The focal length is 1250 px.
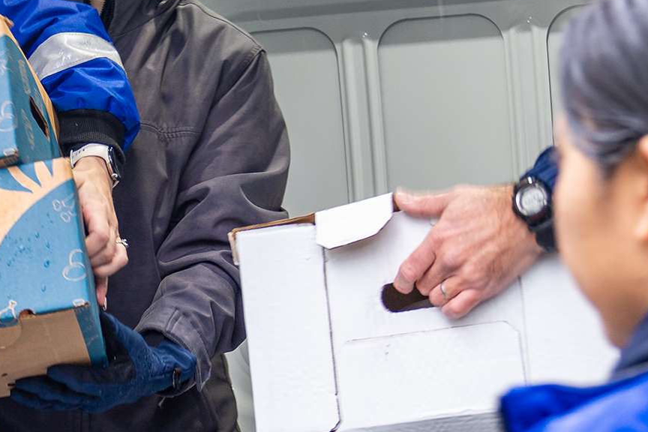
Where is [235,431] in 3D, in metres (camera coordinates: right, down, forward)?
(-0.18, 0.43, 2.50)

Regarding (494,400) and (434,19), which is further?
(434,19)

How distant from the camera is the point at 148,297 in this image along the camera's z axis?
7.95 feet

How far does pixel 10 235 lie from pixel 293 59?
199 centimetres

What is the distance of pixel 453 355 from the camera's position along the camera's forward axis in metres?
1.82

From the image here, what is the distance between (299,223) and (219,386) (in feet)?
2.37

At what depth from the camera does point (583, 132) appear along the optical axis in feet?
3.12

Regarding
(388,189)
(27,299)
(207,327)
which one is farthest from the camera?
(388,189)

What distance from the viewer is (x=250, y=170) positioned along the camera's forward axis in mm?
2539

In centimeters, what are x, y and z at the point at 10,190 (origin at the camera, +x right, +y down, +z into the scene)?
(-45, -4, 178)

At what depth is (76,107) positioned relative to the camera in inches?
84.3

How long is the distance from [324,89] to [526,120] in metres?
0.57

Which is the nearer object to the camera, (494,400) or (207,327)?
(494,400)

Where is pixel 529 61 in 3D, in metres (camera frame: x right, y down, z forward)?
(0.56, -0.42, 3.60)

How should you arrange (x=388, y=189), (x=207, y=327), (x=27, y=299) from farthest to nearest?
(x=388, y=189) > (x=207, y=327) > (x=27, y=299)

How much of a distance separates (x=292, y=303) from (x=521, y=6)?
194 cm

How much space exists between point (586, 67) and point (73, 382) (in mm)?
1272

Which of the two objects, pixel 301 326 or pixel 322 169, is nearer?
pixel 301 326

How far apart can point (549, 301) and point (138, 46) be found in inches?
45.6

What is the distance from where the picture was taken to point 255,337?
6.22 feet

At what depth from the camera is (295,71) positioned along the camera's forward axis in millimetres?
3673

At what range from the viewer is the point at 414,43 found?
11.9 ft

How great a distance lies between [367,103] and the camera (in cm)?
365
